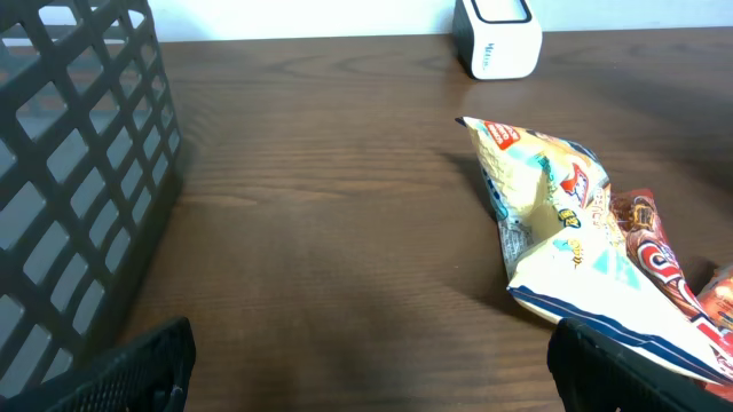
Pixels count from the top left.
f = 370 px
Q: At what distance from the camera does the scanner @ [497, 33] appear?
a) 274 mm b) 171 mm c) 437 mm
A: c
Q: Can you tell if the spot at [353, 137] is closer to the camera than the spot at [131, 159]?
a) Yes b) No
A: b
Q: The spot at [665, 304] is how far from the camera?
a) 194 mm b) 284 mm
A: a
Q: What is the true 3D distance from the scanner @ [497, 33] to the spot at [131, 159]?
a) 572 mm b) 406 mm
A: b
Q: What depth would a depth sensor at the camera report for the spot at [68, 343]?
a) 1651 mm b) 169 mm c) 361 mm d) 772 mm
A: b
